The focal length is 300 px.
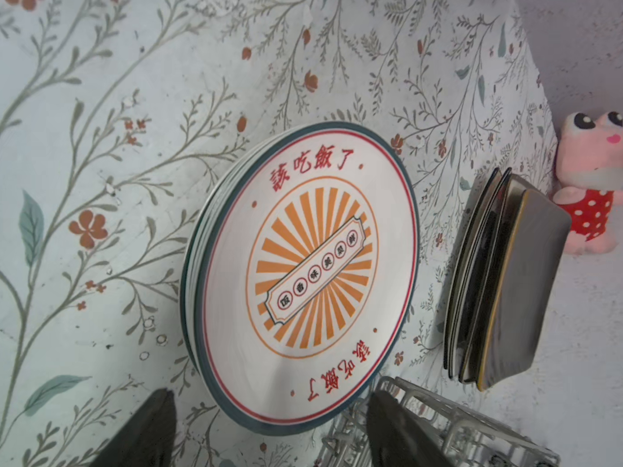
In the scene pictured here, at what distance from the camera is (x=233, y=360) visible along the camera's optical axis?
159mm

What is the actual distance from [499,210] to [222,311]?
30.1 cm

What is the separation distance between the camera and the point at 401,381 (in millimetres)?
328

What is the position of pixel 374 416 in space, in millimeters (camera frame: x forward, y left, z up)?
(93, -18, -51)

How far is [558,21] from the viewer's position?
0.46 m

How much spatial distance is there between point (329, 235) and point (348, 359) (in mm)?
89

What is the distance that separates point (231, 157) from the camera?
175 millimetres

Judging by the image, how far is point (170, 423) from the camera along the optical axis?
8.7 cm

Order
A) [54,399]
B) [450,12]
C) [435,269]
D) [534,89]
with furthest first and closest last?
[534,89] → [435,269] → [450,12] → [54,399]

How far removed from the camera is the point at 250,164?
148mm

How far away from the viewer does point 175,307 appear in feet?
0.55

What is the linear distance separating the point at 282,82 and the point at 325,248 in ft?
0.34

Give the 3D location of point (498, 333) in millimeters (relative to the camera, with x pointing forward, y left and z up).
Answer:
(345, -193, -99)

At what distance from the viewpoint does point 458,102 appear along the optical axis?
0.33 meters

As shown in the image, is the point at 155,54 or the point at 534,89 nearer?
the point at 155,54

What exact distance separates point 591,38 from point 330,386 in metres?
0.57

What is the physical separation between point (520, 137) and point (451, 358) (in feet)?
0.98

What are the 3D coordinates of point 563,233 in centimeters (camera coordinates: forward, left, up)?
(44.3, -32.5, 0.0)

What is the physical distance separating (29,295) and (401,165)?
8.62 inches

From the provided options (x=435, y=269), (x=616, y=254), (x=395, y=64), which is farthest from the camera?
(x=616, y=254)

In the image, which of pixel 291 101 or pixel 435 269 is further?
pixel 435 269

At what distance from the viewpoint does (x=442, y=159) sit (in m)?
0.33

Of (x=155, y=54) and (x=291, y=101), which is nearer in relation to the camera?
(x=155, y=54)
